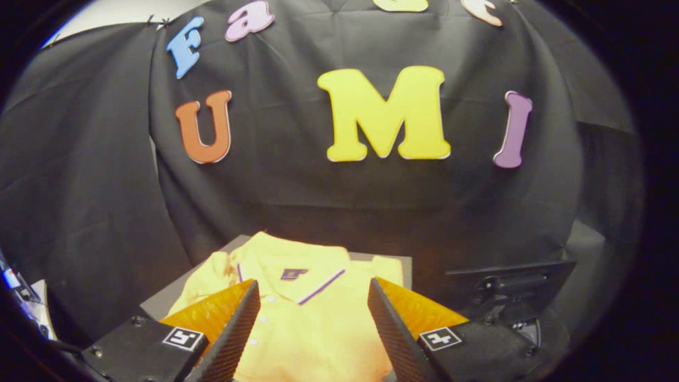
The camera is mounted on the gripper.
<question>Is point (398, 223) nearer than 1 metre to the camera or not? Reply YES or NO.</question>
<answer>YES</answer>
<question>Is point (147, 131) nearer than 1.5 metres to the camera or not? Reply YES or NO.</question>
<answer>YES</answer>
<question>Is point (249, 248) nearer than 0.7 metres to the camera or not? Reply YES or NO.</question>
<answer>YES</answer>
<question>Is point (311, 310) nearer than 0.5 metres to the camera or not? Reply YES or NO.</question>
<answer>YES</answer>
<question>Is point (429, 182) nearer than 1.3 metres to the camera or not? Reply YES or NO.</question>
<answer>YES</answer>
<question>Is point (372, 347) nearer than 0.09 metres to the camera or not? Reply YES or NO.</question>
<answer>NO</answer>
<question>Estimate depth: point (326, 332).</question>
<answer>0.199 metres</answer>
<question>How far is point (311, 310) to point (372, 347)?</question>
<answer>0.096 metres</answer>
